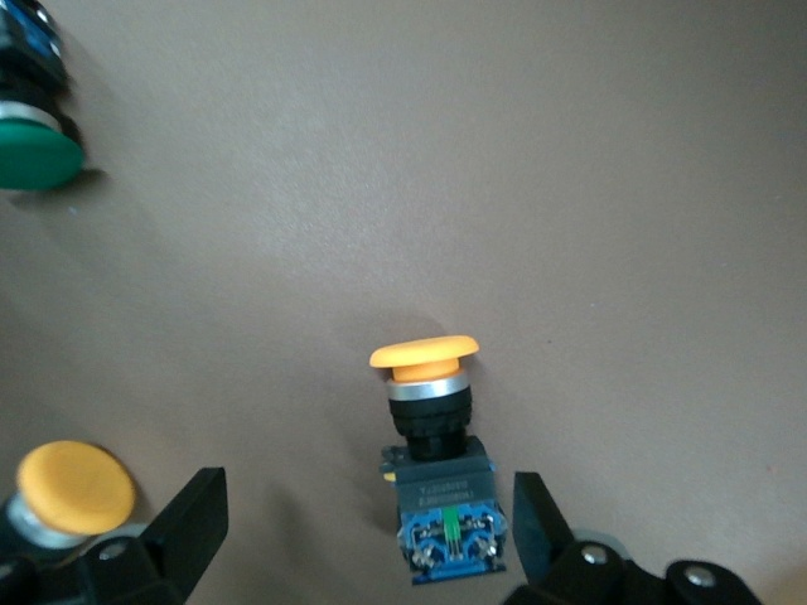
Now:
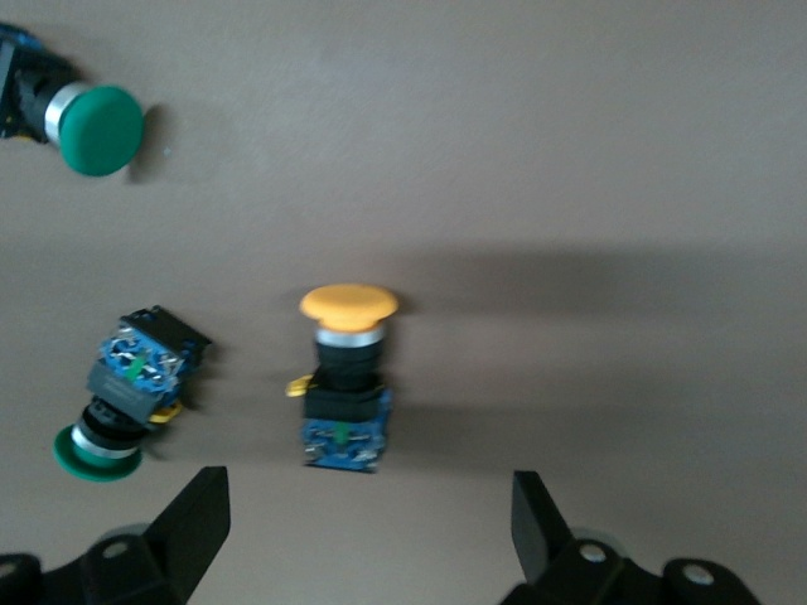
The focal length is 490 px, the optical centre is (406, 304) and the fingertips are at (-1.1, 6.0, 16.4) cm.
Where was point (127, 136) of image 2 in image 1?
[46, 174]
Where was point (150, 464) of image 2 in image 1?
out of view
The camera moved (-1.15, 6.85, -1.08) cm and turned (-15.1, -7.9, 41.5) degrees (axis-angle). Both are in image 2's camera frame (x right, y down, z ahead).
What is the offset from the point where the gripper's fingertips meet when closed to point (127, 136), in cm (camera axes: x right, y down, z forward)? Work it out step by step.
Match in image 1: (46, 174)
Lens distortion: small
Corrected for the turn = (46, 174) rotated by (15.1, 7.9, -41.5) degrees = (89, 300)
Parallax in y = 300 - 136 = 164 px
Pixels from centre = 300 - 304 = -4 px
Depth = (focal length * move down - pixels from centre * move ahead) / parallax = (490 * 6.85 - (-4) * (-1.08)) / 164 = (3356.5 - 4.32) / 164 = 3352.18 / 164 = 20.4 cm
Right of the camera = (x - centre x) * depth / focal length = (127 - 406) * 20.4 / 490 = -11.6 cm
Down from the camera = (y - centre y) * depth / focal length = (136 - 304) * 20.4 / 490 = -7.0 cm
From the fingertips = (right, down, depth) - fingertips = (-11.6, -7.0, 20.4) - (-1.1, 6.0, 16.4) = (-10.5, -13.0, 4.0) cm
Between the fingers? no
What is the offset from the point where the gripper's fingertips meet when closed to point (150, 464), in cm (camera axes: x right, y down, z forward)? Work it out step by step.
Match in image 1: out of view, so can't triangulate
Depth ~ 25.7 cm
Right of the camera ~ -13.6 cm
Down from the camera ~ 8.5 cm
From the fingertips = (right, down, depth) - fingertips = (-13.6, 8.5, 25.7) - (-1.1, 6.0, 16.4) = (-12.5, 2.5, 9.3) cm
Between the fingers? no
